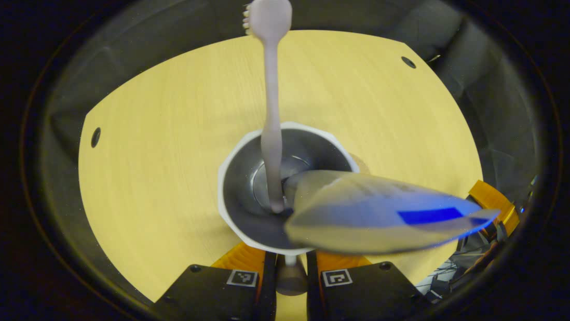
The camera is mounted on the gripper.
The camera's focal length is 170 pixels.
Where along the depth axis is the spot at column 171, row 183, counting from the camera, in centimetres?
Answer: 23.0 cm
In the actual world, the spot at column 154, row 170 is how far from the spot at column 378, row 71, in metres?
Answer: 0.546 m
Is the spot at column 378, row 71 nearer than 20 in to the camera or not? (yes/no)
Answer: yes
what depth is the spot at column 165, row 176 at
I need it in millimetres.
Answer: 231 mm
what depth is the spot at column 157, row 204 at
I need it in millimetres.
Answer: 218 mm
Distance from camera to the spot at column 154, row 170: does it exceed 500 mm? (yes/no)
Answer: no
